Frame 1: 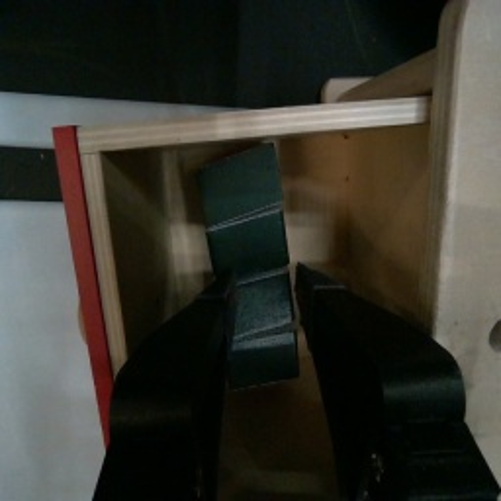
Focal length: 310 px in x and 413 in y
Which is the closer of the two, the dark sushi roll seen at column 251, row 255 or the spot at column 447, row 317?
the spot at column 447, row 317
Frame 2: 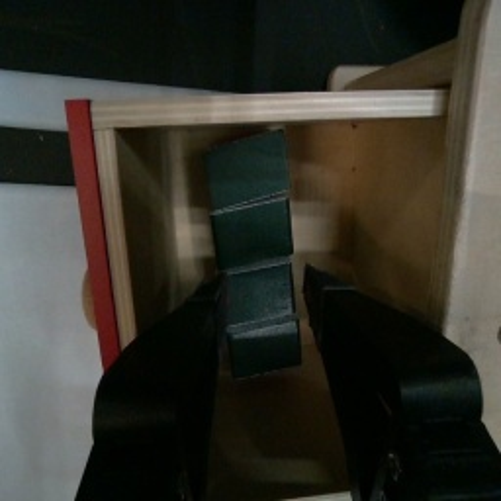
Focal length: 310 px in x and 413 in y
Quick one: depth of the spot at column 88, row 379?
185 mm
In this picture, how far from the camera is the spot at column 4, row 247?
164 mm
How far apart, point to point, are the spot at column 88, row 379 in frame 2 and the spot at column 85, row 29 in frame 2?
146 mm
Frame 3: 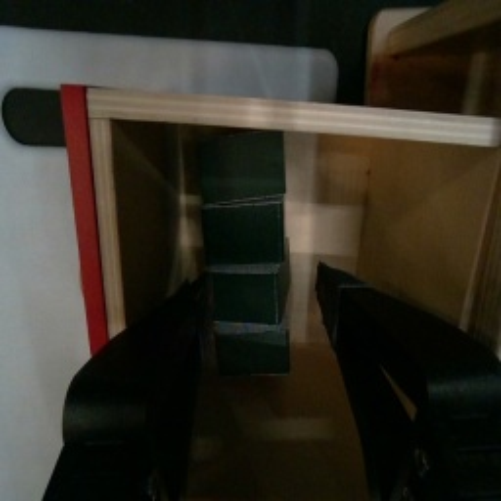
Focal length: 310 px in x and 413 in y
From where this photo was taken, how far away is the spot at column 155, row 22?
151 mm
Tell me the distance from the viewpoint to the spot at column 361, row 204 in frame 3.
170 mm
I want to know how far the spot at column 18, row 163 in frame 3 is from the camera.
161 mm
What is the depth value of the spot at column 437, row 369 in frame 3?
73 mm
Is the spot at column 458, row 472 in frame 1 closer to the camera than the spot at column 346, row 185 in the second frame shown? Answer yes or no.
yes
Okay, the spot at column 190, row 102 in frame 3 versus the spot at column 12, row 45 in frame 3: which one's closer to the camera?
the spot at column 190, row 102 in frame 3
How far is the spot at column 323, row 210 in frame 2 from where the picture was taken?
177 mm
